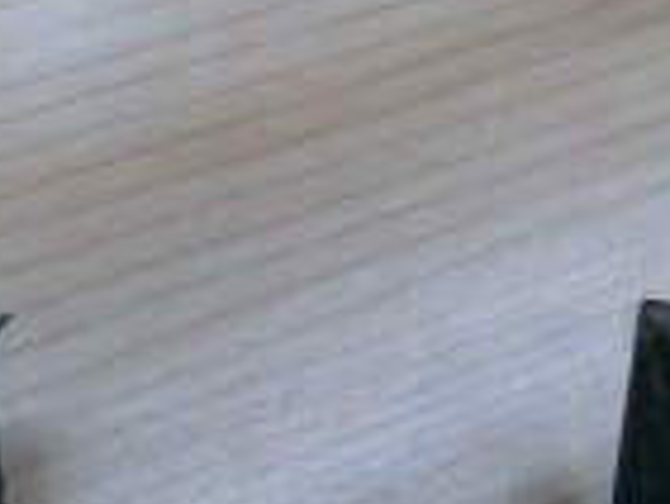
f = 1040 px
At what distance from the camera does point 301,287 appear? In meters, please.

About 0.122 m.

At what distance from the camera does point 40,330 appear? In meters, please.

About 0.114 m.

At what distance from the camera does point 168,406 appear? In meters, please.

About 0.111 m.

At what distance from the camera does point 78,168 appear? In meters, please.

About 0.127 m.

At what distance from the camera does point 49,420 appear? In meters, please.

About 0.108 m.

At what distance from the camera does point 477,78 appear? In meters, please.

About 0.143 m.

